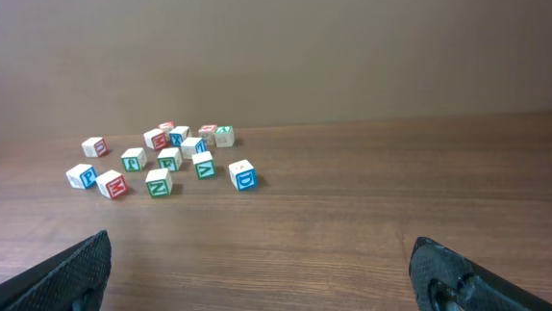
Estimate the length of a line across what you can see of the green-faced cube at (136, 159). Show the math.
Actual size: about 4.0 cm
Edge pixels: (122, 159), (146, 159)
Size in pixels = 146 - 122 = 24 px
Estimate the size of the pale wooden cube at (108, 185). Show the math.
Actual size: about 3.8 cm
Edge pixels: (100, 190), (123, 178)
Size in pixels = sqrt((123 - 100)^2 + (190 - 178)^2) = 26 px
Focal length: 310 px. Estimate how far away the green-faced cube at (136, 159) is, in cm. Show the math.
Depth = focal length * actual size / size in pixels = 310 * 4.0 / 24 = 51.7 cm
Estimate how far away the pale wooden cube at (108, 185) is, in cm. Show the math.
Depth = focal length * actual size / size in pixels = 310 * 3.8 / 26 = 45.3 cm
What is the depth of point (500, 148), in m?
0.466
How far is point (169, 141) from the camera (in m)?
0.638
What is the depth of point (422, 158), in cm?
46.9
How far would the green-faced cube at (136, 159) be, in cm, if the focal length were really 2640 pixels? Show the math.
Depth = focal length * actual size / size in pixels = 2640 * 4.0 / 24 = 440.0 cm
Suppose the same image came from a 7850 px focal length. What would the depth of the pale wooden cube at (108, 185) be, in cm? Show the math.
Depth = focal length * actual size / size in pixels = 7850 * 3.8 / 26 = 1147.3 cm
